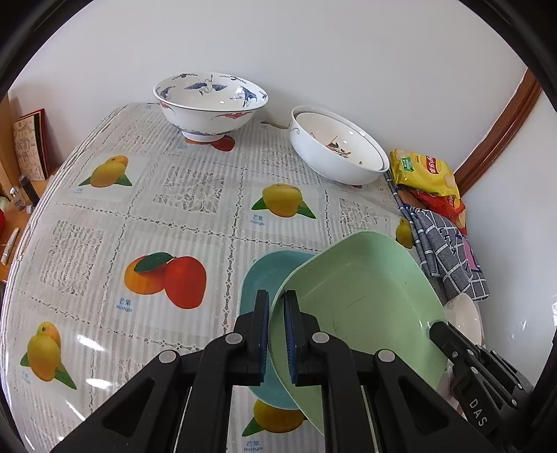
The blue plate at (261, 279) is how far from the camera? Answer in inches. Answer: 7.2 inches.
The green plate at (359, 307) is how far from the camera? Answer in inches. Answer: 5.8 inches.
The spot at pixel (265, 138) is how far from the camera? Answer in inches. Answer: 14.1 inches.
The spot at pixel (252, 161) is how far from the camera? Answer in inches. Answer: 12.1 inches.
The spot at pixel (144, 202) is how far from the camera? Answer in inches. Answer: 8.4 inches.
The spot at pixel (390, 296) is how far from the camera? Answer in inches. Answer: 6.1 inches.
